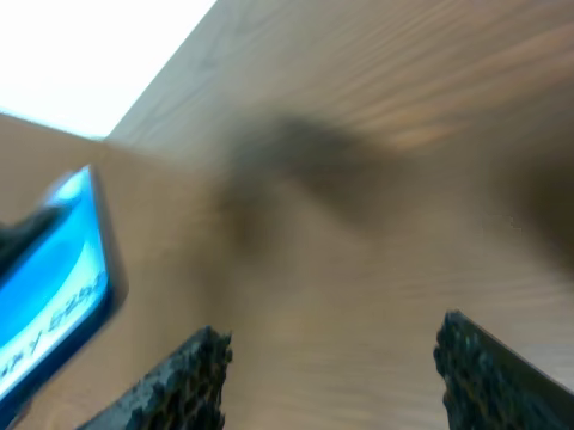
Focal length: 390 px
From the end effector fingertips to the phone at <55, 298> it is 0.097 m.
